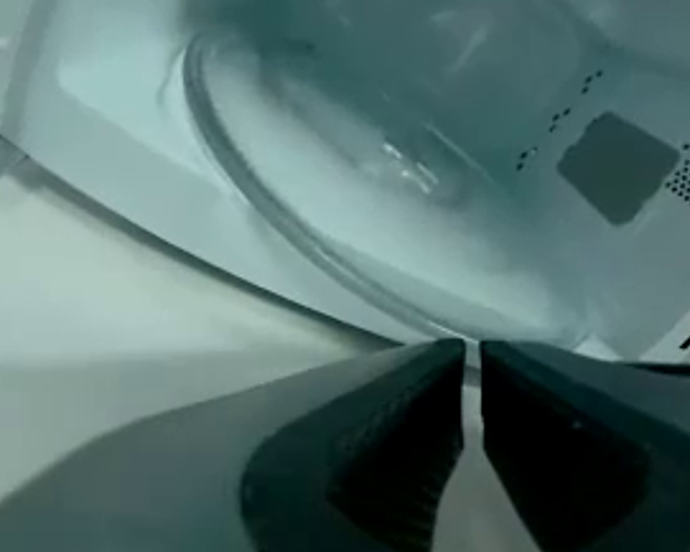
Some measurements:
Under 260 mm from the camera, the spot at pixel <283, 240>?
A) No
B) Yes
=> B
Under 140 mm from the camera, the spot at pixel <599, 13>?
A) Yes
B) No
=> B
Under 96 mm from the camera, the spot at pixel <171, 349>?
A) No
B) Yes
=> A
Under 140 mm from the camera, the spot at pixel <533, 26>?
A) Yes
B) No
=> B
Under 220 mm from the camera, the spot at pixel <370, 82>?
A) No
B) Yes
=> A
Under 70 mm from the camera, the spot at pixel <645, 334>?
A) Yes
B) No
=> B
